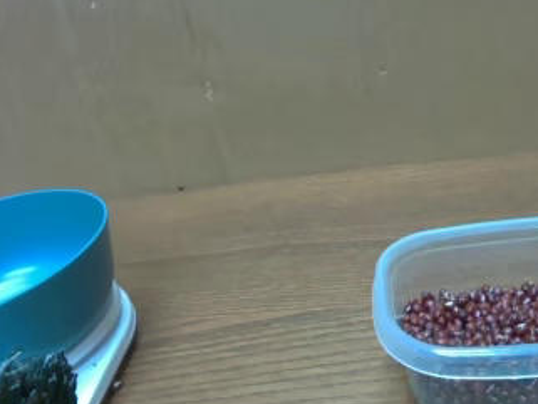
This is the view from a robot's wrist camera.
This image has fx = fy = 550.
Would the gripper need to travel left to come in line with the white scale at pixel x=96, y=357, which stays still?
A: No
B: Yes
B: Yes
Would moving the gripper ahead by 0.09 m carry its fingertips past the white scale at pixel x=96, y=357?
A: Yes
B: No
B: No
